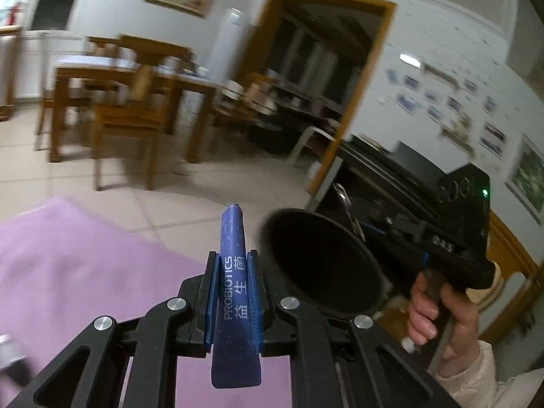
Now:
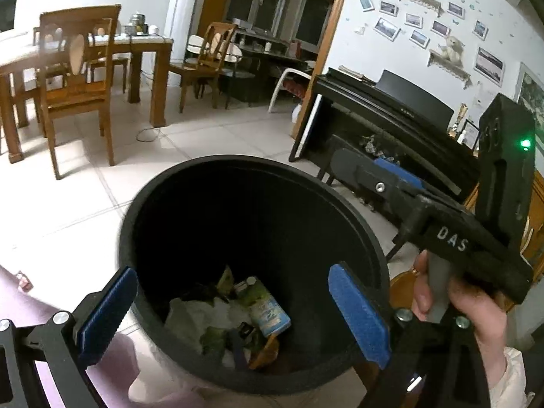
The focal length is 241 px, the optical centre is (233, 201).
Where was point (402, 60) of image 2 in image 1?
[416, 132]
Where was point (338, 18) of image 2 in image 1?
[365, 86]
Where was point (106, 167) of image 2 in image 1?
[142, 190]
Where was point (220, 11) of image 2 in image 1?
[258, 60]
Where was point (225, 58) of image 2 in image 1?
[260, 110]
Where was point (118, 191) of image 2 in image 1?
[154, 215]
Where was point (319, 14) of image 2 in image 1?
[346, 75]
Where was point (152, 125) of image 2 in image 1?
[186, 160]
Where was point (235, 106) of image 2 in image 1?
[259, 154]
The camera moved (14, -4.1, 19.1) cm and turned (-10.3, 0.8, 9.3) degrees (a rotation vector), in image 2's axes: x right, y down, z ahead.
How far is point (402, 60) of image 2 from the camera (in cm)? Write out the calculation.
Match in image 1: (416, 132)
Lens distortion: too large to triangulate
Estimated depth ≈ 129.1 cm
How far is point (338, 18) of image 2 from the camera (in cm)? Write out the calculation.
Match in image 1: (365, 86)
Lens distortion: too large to triangulate
Estimated depth ≈ 155.8 cm
